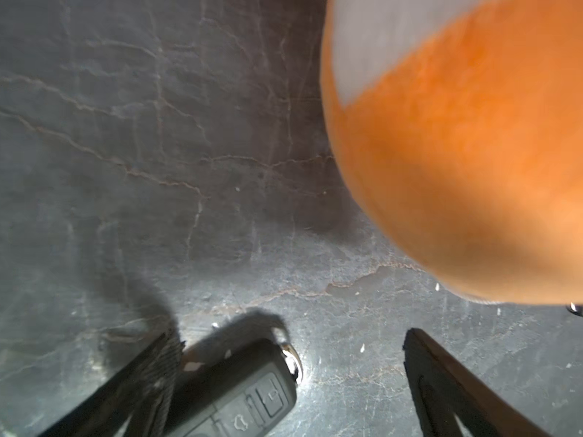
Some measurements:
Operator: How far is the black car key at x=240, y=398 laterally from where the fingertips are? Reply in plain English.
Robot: The side-to-side move that centers the gripper on the black car key at x=240, y=398 is 1.9 centimetres to the left.
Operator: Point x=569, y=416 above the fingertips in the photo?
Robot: No.
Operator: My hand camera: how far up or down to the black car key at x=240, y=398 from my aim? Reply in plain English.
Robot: In the end effector frame, the vertical misalignment between the approach axis and the black car key at x=240, y=398 is 1.1 centimetres down.
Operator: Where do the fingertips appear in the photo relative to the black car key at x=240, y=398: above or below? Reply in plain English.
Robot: The fingertips appear above the black car key at x=240, y=398 in the photo.
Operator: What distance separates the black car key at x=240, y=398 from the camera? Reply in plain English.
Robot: Measured from the camera, the black car key at x=240, y=398 is 9.0 centimetres away.
